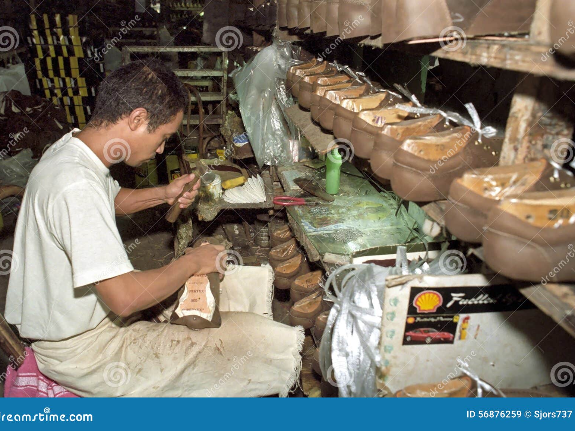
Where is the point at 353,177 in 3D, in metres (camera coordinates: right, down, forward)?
(0.62, -0.35, 3.77)

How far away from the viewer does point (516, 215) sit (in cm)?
88

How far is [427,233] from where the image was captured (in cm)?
161

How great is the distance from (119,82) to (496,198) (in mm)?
1691

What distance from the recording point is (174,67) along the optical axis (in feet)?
22.8

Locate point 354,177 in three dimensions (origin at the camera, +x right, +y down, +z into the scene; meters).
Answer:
(0.63, -0.36, 3.78)

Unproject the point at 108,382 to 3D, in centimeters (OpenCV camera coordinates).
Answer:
(-90, 84, 200)

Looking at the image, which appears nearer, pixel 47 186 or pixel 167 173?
pixel 47 186

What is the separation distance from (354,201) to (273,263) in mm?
908

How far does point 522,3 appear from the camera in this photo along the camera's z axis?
1.10 m

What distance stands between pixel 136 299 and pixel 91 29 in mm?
7920

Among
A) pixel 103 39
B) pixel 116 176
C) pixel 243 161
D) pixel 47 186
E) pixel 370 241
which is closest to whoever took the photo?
pixel 47 186

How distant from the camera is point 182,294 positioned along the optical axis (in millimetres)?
2246

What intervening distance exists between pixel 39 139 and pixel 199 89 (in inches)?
103

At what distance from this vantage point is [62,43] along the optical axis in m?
7.54

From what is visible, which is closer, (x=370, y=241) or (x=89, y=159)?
(x=89, y=159)

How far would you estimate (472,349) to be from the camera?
1.43m

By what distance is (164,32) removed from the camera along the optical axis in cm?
785

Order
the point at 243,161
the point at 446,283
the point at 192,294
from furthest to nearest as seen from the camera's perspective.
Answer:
the point at 243,161
the point at 192,294
the point at 446,283

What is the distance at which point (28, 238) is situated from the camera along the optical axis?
184cm

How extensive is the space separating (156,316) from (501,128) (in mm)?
2186

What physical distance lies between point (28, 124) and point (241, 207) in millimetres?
4468

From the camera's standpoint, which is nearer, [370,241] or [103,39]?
[370,241]
